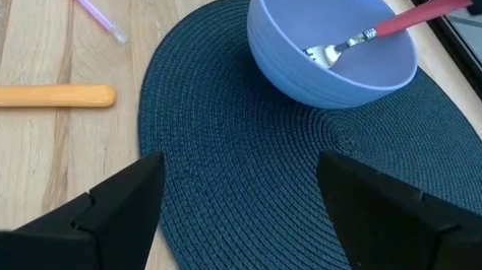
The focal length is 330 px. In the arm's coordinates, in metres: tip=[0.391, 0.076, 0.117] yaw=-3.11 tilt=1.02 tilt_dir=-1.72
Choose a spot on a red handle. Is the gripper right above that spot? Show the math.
Red handle: at (454, 0)
Going straight down, the gripper lands at: (171, 247)
Offset right in the image ≈ 0.196 m
Offset up in the image ≈ 0.175 m
Image right, in the arm's axes = (cos(yaw), sin(yaw)) = (cos(-3.11), sin(-3.11)) = (-1.000, -0.032)
Image up, in the arm's axes = (-sin(yaw), cos(yaw)) = (0.032, -1.000)
Move = offset right * image right + offset up * image up = 0.196 * (-1.000, -0.032) + 0.175 * (0.032, -1.000) = (-0.190, -0.181) m
Goal = tip + move = (0.391, 0.076) + (-0.190, -0.181) = (0.201, -0.105) m
Distance to move = sqrt((-0.190)^2 + (-0.181)^2) = 0.262 m
Lined up (within 0.02 m)? 0.262 >= 0.02, so no
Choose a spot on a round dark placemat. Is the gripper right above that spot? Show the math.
Round dark placemat: at (241, 139)
Going straight down, the gripper lands at: (171, 247)
Offset right in the image ≈ 0.051 m
Offset up in the image ≈ 0.085 m
Image right, in the arm's axes = (cos(yaw), sin(yaw)) = (cos(-3.11), sin(-3.11)) = (-1.000, -0.032)
Image up, in the arm's axes = (-sin(yaw), cos(yaw)) = (0.032, -1.000)
Move = offset right * image right + offset up * image up = 0.051 * (-1.000, -0.032) + 0.085 * (0.032, -1.000) = (-0.048, -0.087) m
Goal = tip + move = (0.391, 0.076) + (-0.048, -0.087) = (0.343, -0.011) m
Distance to move = sqrt((-0.048)^2 + (-0.087)^2) = 0.099 m
Lined up (within 0.02 m)? 0.099 >= 0.02, so no
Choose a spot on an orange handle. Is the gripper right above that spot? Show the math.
Orange handle: at (82, 94)
Going straight down, the gripper lands at: (171, 247)
Offset right in the image ≈ -0.073 m
Offset up in the image ≈ 0.093 m
Image right, in the arm's axes = (cos(yaw), sin(yaw)) = (cos(-3.11), sin(-3.11)) = (-1.000, -0.032)
Image up, in the arm's axes = (-sin(yaw), cos(yaw)) = (0.032, -1.000)
Move = offset right * image right + offset up * image up = -0.073 * (-1.000, -0.032) + 0.093 * (0.032, -1.000) = (0.076, -0.091) m
Goal = tip + move = (0.391, 0.076) + (0.076, -0.091) = (0.467, -0.015) m
Distance to move = sqrt(0.076^2 + (-0.091)^2) = 0.119 m
Lined up (within 0.02 m)? 0.119 >= 0.02, so no
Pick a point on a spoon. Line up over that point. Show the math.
Spoon: at (324, 54)
Going straight down, the gripper lands at: (171, 247)
Offset right in the image ≈ 0.123 m
Offset up in the image ≈ 0.168 m
Image right, in the arm's axes = (cos(yaw), sin(yaw)) = (cos(-3.11), sin(-3.11)) = (-1.000, -0.032)
Image up, in the arm's axes = (-sin(yaw), cos(yaw)) = (0.032, -1.000)
Move = offset right * image right + offset up * image up = 0.123 * (-1.000, -0.032) + 0.168 * (0.032, -1.000) = (-0.118, -0.172) m
Goal = tip + move = (0.391, 0.076) + (-0.118, -0.172) = (0.273, -0.096) m
Distance to move = sqrt((-0.118)^2 + (-0.172)^2) = 0.209 m
Lined up before the move (within 0.02 m)? 0.209 >= 0.02, so no
